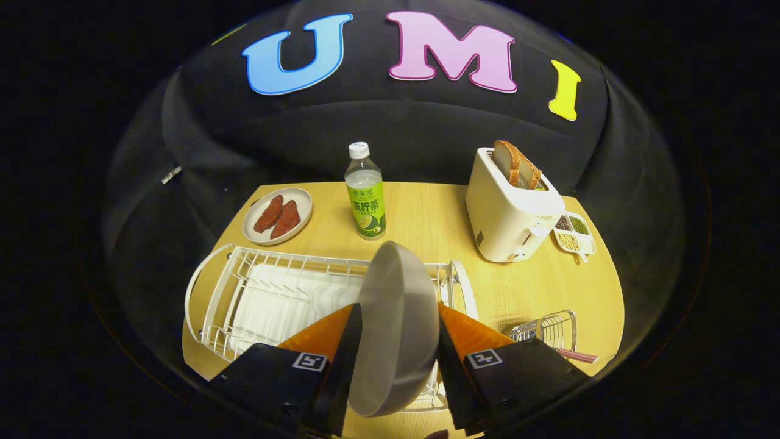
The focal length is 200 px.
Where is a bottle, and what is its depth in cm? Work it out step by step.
Pixel: (364, 192)
Opposite edges: (348, 194), (383, 186)
Apparent size = √((383 - 348)² + (194 - 186)²) = 36 px
Actual size ≈ 5.7 cm
Depth = focal length · actual size / apparent size = 200 · 5.7 / 36 = 31.7 cm
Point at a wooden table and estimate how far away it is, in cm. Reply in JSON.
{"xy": [439, 219], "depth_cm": 42.1}
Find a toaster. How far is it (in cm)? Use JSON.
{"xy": [509, 210], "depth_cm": 25.3}
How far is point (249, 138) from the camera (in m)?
0.434
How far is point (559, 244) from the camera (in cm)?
32.9
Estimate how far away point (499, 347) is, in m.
0.068
